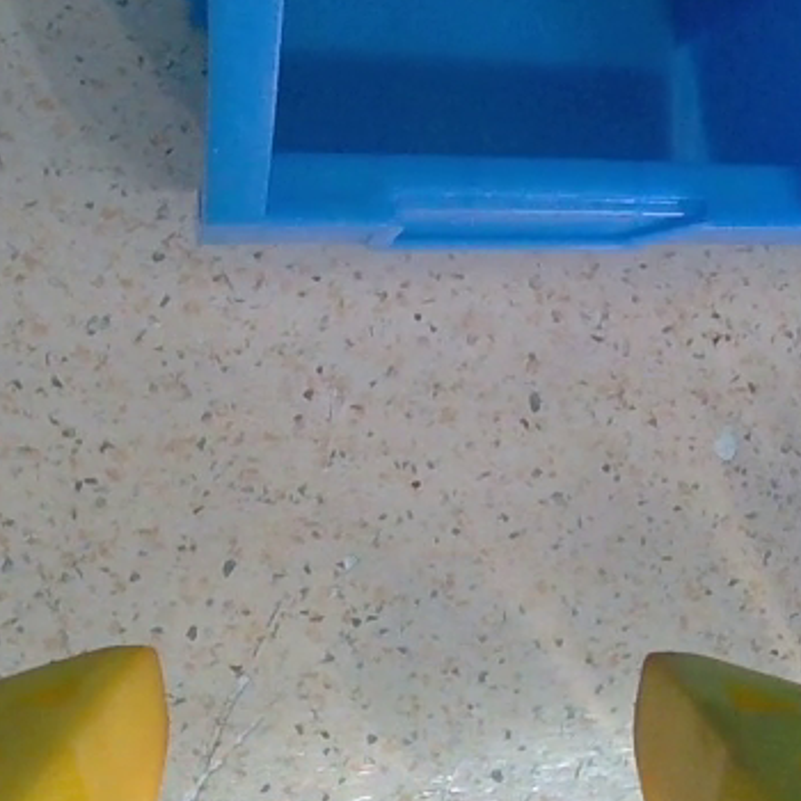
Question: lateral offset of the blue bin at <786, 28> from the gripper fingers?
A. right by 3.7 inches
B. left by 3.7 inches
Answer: A

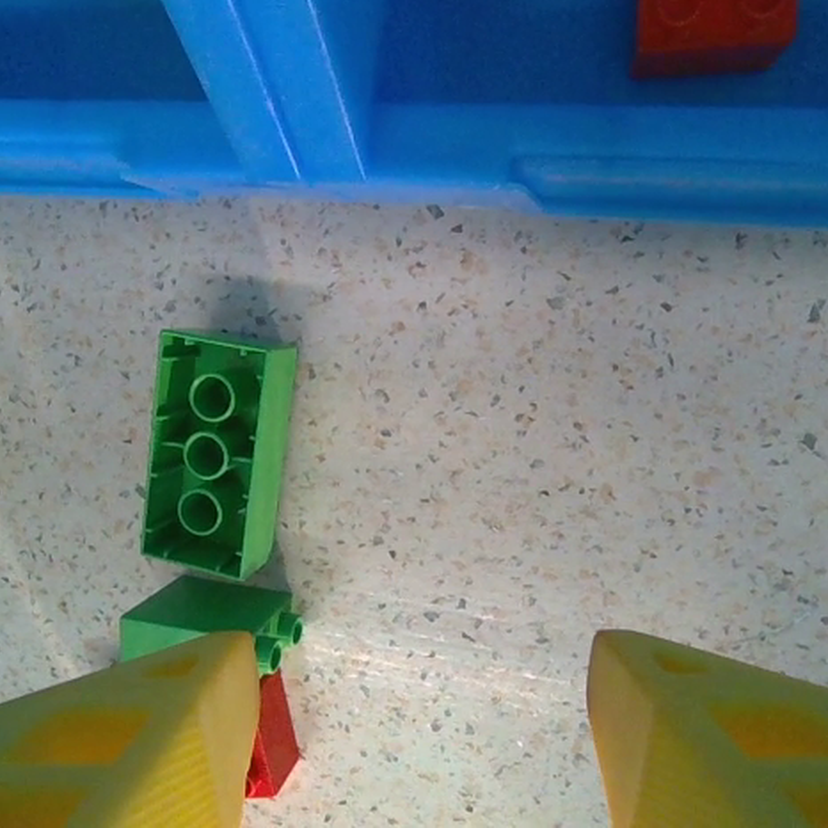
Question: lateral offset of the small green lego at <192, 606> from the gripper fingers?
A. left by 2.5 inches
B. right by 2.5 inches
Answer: A

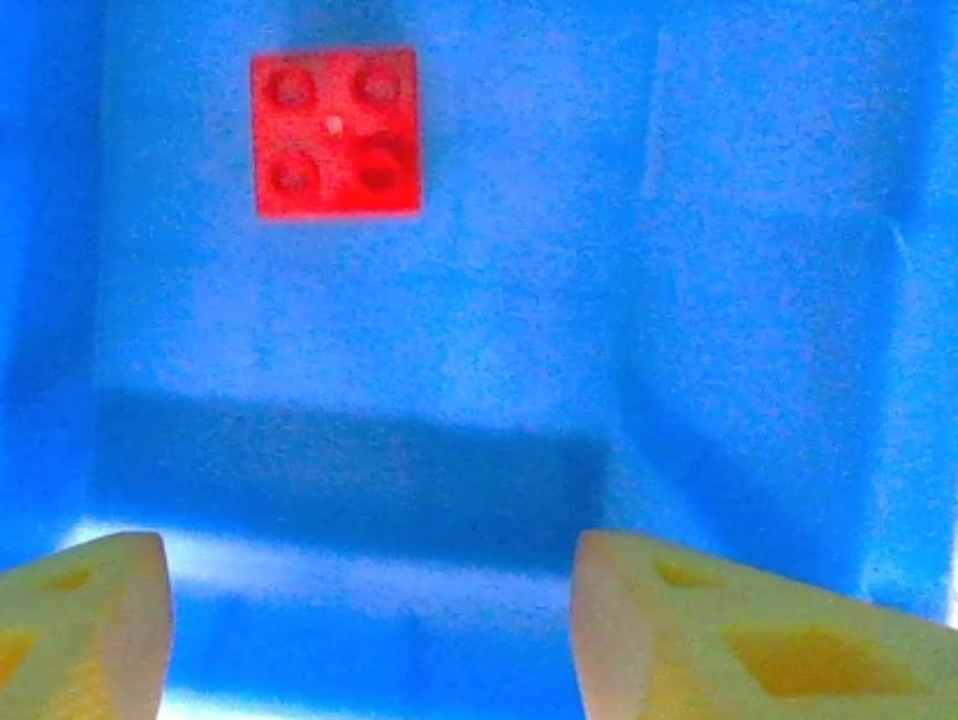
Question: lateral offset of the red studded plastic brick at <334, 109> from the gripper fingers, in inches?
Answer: left by 0.2 inches

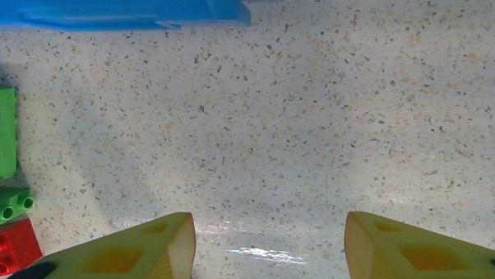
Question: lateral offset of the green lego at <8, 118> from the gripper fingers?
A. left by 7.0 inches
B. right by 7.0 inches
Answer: A

